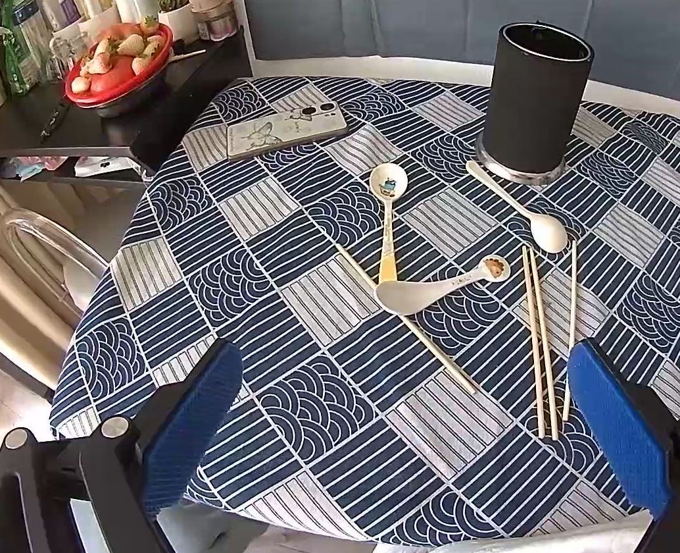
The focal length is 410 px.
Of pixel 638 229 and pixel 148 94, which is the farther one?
pixel 148 94

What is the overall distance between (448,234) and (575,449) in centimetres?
24.3

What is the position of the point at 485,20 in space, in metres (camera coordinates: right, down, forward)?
(0.219, -0.401, 0.514)

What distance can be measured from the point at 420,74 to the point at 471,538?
0.661 meters

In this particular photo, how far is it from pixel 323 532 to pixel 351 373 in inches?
5.35

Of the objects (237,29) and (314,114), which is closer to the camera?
(314,114)

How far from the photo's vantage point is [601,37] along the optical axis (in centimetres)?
46.7

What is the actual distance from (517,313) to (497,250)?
7.3 cm

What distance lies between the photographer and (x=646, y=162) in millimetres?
431

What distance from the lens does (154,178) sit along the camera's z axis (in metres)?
0.479

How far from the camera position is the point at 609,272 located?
0.350 m

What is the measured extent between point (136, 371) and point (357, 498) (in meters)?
0.230

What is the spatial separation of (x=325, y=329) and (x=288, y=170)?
217 mm

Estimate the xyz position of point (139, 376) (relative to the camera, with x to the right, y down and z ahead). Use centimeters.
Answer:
(-19.3, 9.9, 34.5)

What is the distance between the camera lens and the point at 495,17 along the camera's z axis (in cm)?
50.5

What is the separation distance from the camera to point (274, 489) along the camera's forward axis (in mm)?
282

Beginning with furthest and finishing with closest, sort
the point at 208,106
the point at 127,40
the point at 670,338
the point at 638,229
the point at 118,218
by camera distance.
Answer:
1. the point at 118,218
2. the point at 208,106
3. the point at 127,40
4. the point at 638,229
5. the point at 670,338

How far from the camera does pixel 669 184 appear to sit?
402 millimetres

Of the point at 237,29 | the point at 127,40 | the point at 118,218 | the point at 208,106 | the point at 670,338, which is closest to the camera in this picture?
the point at 670,338

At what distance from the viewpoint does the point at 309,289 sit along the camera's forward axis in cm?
38.1

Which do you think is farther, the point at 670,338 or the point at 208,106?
the point at 208,106

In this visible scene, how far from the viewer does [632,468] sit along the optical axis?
0.209ft

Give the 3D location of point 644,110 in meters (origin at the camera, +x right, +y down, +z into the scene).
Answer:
(0.539, -0.288, 0.528)
